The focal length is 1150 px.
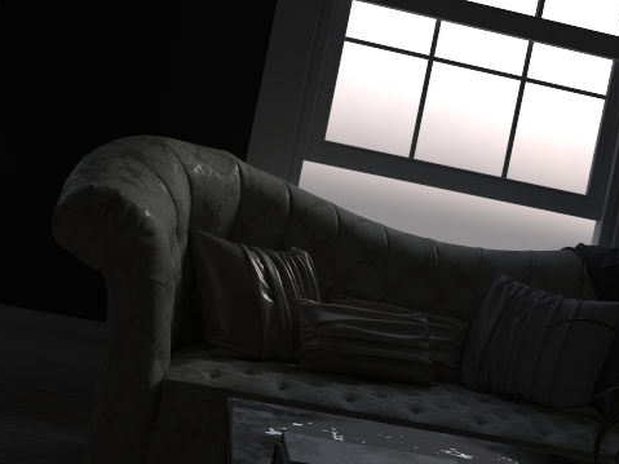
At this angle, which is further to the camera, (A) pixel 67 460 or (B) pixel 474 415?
(A) pixel 67 460

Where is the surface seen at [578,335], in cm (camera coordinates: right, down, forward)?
(97, 37, 406)

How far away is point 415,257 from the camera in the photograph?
444 cm

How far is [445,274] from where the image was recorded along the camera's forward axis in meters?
4.43

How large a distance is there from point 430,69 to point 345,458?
3408 millimetres

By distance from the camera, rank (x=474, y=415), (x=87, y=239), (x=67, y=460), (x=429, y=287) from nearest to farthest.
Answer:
(x=87, y=239), (x=474, y=415), (x=67, y=460), (x=429, y=287)

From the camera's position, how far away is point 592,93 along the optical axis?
5.08 metres

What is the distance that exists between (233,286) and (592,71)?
2134 millimetres

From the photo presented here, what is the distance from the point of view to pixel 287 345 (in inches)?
154

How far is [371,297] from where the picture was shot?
14.3 feet

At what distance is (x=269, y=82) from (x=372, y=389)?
167 centimetres

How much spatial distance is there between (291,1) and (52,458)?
213 centimetres

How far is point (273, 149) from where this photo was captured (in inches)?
192

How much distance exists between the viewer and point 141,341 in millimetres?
3361

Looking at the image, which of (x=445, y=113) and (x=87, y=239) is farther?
(x=445, y=113)

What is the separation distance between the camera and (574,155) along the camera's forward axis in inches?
200

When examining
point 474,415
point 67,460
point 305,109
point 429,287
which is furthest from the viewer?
point 305,109

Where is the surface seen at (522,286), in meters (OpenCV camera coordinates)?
(0.81, 0.20, 4.28)

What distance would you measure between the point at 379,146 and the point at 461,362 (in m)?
1.19

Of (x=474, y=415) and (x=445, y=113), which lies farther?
(x=445, y=113)

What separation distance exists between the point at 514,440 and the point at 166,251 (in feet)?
3.95

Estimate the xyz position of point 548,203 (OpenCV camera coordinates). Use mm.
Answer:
(1071, -128, 5066)

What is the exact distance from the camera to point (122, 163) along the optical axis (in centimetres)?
368
